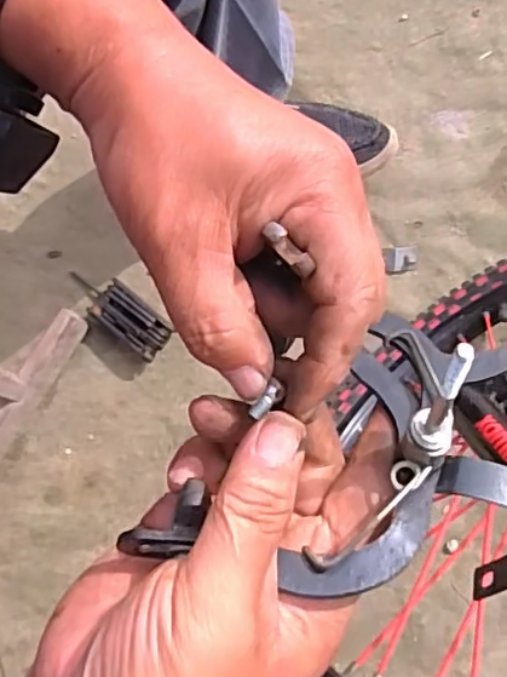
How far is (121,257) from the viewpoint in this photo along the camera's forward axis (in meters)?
0.74

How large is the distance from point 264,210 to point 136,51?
69 millimetres

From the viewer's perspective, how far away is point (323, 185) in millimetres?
205

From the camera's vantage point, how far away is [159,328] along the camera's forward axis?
0.72m

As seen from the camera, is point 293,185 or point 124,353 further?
point 124,353

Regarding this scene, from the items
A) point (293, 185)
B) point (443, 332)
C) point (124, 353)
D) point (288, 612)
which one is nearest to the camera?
point (293, 185)

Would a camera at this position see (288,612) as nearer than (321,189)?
No

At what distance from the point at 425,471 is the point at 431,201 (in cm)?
52.7

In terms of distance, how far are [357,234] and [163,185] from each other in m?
0.06

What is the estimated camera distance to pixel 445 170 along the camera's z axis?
27.96 inches

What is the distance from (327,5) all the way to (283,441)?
2.145 ft

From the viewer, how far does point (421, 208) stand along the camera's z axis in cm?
71.1

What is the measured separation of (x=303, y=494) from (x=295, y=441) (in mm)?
39

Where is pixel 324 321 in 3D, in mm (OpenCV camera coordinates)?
(23, -6, 212)

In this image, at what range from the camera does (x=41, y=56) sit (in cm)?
22.3

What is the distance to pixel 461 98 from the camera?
710mm

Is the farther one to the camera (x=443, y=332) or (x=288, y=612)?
(x=443, y=332)

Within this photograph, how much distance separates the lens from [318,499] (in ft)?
0.84

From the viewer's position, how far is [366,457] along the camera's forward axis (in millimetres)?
260

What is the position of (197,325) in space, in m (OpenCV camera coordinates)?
(-0.016, -0.005, 0.215)

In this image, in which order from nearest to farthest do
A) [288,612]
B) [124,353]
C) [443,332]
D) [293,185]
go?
[293,185]
[288,612]
[443,332]
[124,353]

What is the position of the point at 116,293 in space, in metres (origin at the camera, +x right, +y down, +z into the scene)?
(-0.140, -0.051, 0.726)

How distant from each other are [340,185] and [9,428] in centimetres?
60.3
